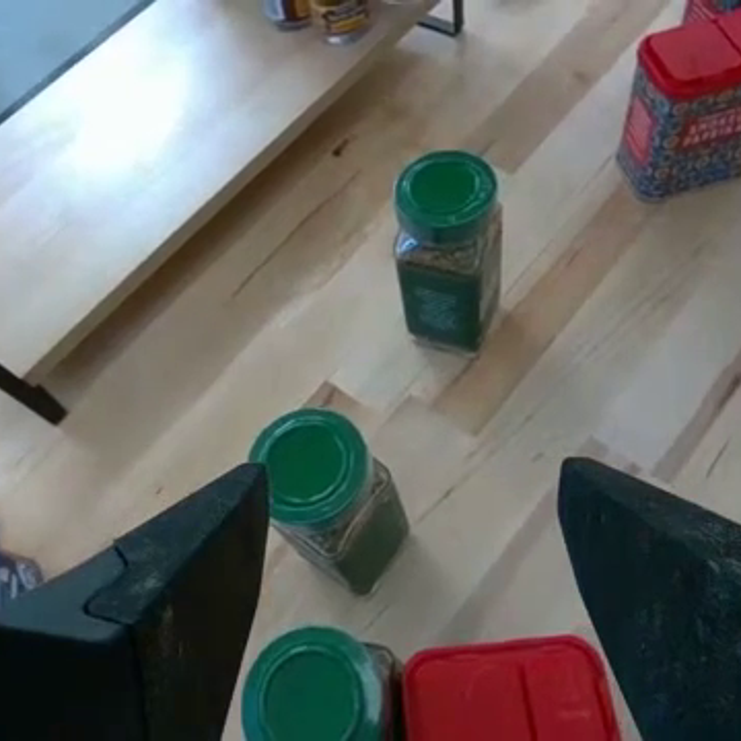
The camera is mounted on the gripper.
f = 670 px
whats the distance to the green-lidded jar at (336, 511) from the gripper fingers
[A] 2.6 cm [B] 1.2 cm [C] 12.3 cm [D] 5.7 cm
[C]
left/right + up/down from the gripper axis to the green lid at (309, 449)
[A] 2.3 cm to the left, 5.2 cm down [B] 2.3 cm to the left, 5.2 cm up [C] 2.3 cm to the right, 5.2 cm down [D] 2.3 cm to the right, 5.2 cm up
[A]
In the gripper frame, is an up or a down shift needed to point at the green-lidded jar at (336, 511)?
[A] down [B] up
[A]
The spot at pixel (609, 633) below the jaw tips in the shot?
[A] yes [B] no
[A]
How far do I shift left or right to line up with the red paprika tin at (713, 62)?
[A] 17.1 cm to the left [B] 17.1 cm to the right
[B]
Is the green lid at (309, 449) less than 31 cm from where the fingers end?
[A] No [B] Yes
[B]
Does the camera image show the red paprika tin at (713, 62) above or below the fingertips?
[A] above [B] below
[A]
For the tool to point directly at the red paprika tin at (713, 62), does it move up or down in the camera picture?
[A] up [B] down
[A]
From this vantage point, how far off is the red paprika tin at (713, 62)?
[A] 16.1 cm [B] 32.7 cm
[B]
